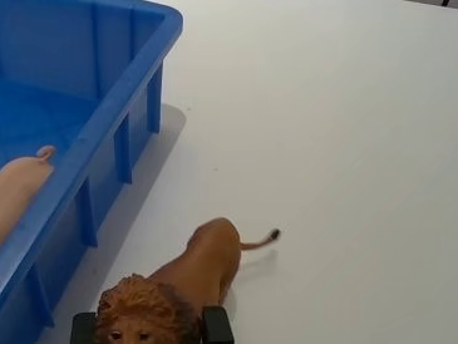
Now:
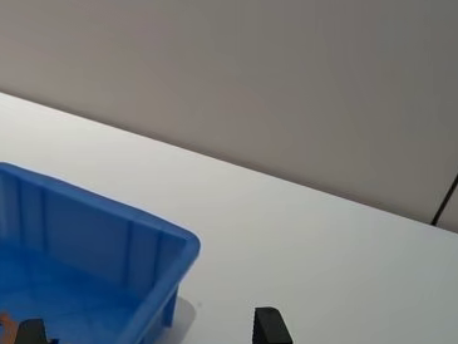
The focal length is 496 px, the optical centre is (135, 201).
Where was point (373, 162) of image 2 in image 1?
out of view
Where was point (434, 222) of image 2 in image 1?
[445, 3]
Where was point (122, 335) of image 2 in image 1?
[96, 115]
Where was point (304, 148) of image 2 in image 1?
out of view
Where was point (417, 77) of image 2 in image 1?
out of view
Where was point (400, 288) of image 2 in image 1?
[414, 69]
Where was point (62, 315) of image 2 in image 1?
[28, 137]
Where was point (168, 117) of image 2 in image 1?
out of view
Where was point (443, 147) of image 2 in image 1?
out of view
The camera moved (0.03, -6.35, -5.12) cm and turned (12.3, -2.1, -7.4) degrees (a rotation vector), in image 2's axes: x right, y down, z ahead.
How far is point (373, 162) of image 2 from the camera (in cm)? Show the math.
Same point in image 1: out of view, so can't triangulate
Depth by eye ~ 49.2 cm
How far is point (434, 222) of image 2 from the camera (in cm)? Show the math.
Same point in image 1: (445, 3)
Lens distortion: too large to triangulate
Depth by eye ~ 49.4 cm
